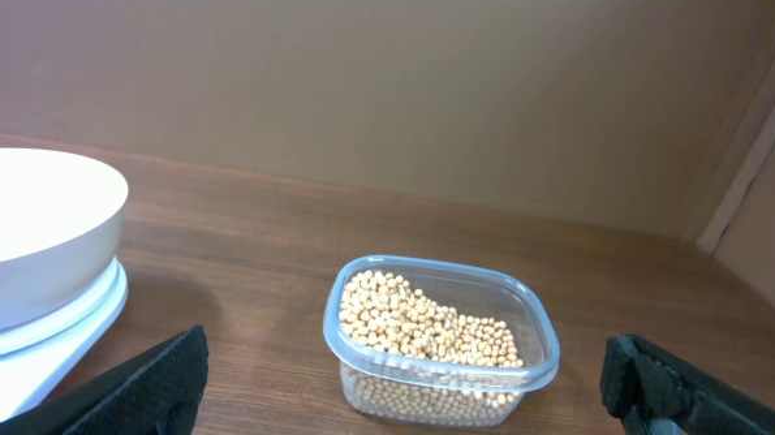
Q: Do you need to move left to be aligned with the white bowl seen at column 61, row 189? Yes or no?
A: yes
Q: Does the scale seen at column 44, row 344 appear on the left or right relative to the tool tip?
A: left
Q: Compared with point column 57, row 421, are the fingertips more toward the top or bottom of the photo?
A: top
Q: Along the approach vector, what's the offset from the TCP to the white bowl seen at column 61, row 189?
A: 23.5 centimeters
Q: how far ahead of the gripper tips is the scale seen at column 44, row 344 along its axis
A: 13.3 centimeters
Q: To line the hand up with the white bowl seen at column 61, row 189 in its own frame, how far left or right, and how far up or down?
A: left 28.3 centimeters and down 6.0 centimeters
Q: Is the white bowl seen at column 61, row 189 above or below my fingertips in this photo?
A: above
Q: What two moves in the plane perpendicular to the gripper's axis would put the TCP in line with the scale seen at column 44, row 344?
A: left 23.7 centimeters and down 12.5 centimeters
